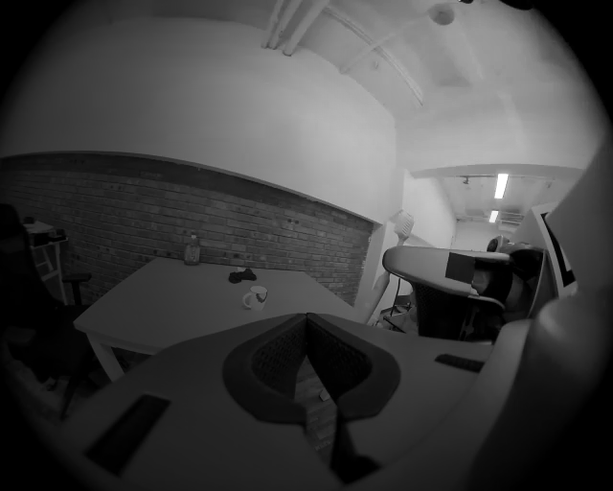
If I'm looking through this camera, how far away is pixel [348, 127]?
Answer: 1.22 m
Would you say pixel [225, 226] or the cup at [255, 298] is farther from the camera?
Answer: pixel [225, 226]
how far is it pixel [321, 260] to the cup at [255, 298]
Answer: 1.00 m
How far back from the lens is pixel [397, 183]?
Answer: 1.58 m
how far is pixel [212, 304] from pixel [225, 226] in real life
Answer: 0.64 m
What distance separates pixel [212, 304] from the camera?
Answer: 0.54 m
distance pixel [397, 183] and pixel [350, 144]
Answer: 0.80 m
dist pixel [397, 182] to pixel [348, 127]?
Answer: 0.91 m
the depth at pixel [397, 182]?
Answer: 1.58 m
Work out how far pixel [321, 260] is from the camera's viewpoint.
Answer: 1.50 m
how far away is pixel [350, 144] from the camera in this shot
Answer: 1.27 m
